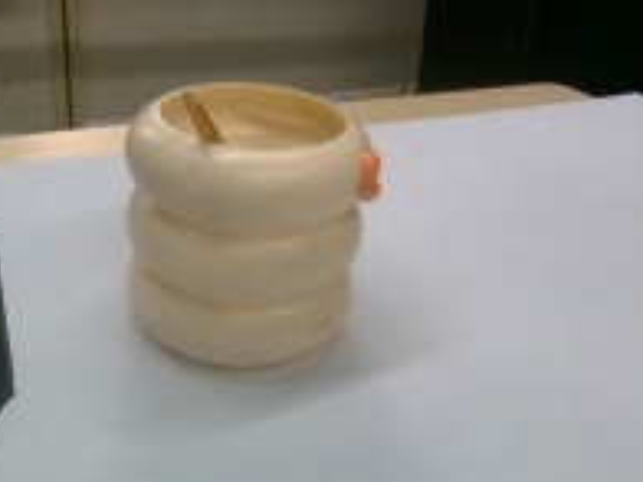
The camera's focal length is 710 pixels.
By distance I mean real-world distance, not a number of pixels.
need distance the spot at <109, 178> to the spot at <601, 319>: roughly 29.1 cm
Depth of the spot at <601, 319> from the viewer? roughly 36.7 cm
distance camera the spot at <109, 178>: roughly 43.4 cm
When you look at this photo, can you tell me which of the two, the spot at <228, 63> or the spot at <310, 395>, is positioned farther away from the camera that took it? the spot at <228, 63>
